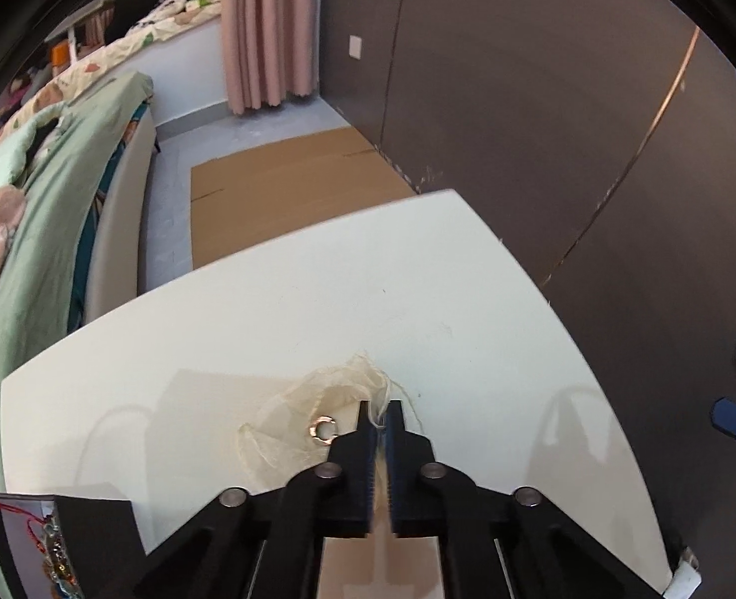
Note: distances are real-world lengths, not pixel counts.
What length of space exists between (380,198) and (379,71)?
459mm

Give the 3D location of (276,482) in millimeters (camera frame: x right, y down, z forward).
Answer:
(-41, 79, 113)

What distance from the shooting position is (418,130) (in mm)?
770

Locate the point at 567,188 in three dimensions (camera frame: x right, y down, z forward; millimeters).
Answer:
(345, -205, 433)

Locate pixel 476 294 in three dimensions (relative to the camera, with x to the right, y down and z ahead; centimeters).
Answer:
(6.4, -0.4, 17.3)

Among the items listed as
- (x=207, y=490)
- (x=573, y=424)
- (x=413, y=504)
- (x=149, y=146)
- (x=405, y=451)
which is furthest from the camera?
(x=149, y=146)

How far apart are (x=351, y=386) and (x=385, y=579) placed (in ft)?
0.300

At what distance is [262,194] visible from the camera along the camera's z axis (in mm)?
879

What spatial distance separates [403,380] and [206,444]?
103 millimetres

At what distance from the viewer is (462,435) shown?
13.1cm

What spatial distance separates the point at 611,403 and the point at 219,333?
657 millimetres

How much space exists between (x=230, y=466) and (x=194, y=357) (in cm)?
6.1

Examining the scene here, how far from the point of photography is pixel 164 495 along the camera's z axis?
104mm

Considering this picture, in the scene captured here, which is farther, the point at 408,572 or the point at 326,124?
the point at 326,124

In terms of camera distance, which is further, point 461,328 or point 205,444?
point 461,328

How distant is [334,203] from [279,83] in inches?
31.73

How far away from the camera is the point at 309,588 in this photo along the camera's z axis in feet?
0.127

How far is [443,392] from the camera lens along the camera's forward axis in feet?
0.468

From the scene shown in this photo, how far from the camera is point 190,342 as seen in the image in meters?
0.149

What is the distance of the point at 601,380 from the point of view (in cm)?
46.3

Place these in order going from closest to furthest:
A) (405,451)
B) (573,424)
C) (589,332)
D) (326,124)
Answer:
1. (405,451)
2. (573,424)
3. (589,332)
4. (326,124)

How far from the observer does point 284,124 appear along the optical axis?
45.38 inches

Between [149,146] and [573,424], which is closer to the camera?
[573,424]
